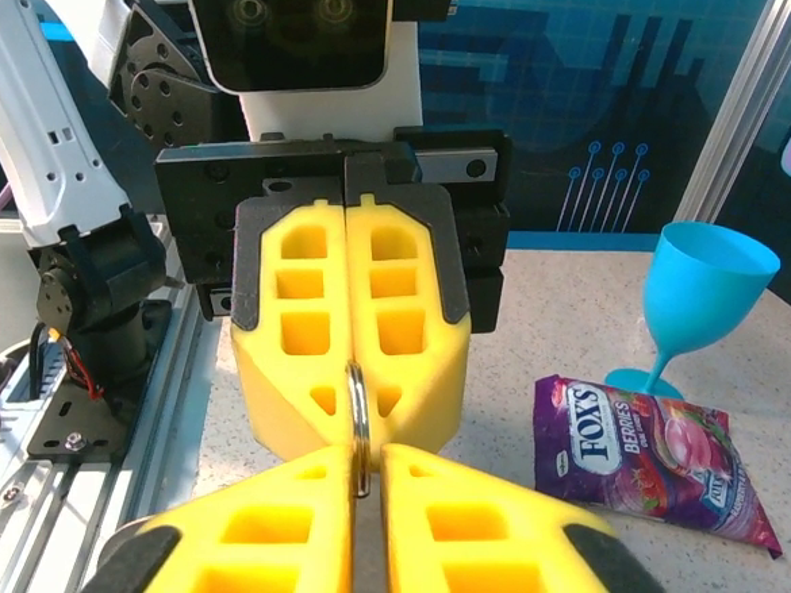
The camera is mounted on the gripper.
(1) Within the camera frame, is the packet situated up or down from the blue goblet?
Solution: down
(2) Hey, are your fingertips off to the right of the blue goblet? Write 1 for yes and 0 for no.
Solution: 0
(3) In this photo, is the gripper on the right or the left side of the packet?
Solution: left
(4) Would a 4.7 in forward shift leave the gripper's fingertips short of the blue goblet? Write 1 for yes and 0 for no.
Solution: 1
